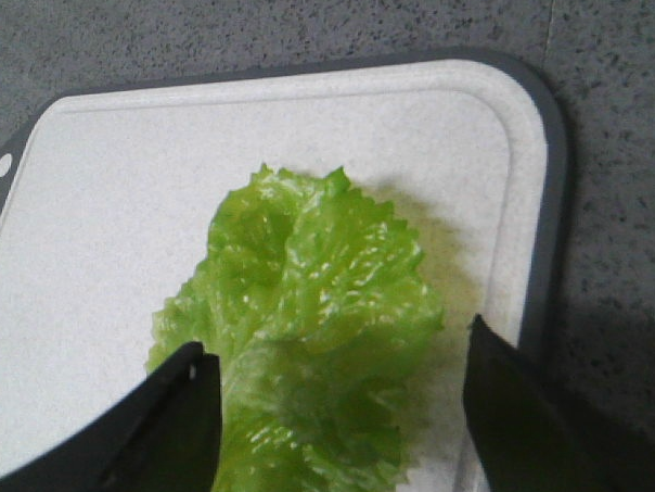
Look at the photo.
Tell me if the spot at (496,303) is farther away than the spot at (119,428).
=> yes
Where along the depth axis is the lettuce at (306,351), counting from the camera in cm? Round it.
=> 15 centimetres
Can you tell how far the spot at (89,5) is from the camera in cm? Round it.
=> 34 centimetres
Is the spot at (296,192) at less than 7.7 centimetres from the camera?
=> no
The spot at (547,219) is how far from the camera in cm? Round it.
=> 15 centimetres
